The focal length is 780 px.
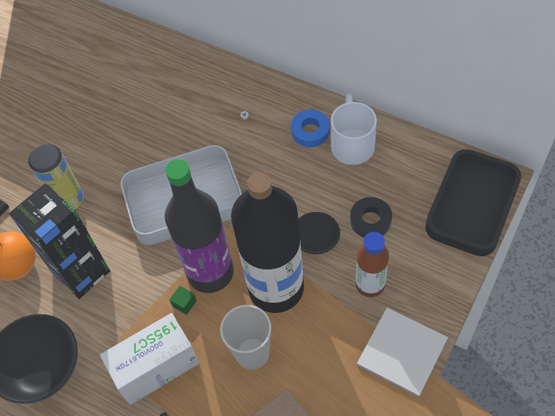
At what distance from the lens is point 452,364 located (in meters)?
2.060

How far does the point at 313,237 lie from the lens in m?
1.272

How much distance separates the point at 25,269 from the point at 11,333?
10.5 centimetres

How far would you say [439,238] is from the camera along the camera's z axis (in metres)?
1.248

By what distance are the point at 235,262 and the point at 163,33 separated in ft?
1.722

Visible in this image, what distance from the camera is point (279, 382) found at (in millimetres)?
1156

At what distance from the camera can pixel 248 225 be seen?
3.291 feet

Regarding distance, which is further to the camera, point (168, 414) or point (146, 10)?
point (146, 10)

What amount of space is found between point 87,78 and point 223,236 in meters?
0.522

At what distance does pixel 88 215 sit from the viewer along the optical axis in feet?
4.346

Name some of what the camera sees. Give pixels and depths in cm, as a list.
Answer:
- mug (353, 125): 136.6 cm
- bowl (318, 232): 127.6 cm
- bottle (197, 231): 107.1 cm

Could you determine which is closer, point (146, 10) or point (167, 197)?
point (167, 197)

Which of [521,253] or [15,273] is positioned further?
[521,253]

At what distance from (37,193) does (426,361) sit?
2.004 feet

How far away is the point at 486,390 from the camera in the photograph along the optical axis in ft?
6.622

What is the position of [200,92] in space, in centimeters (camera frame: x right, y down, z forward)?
(-14.2, -21.2, 144.2)

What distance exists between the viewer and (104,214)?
132.4 cm

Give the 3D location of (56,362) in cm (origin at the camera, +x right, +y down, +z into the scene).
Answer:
(-33.6, 23.5, 119.3)
